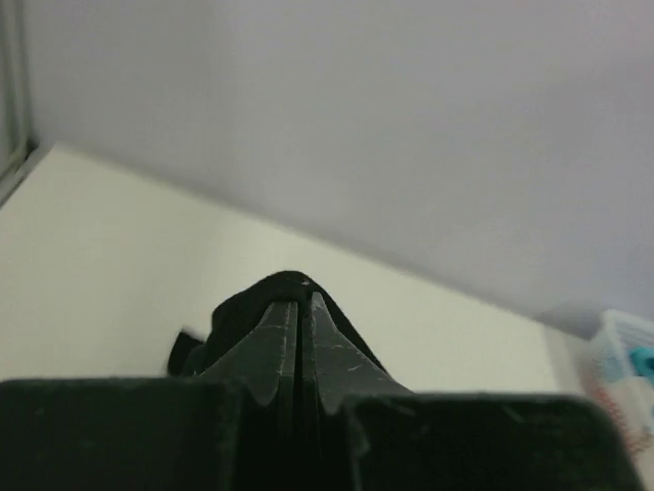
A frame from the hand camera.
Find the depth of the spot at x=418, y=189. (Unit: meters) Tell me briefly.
Its depth is about 0.658 metres.

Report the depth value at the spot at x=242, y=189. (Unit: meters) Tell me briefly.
0.678 metres from the camera.

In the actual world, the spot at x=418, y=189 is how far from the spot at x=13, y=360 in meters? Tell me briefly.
approx 0.551 metres

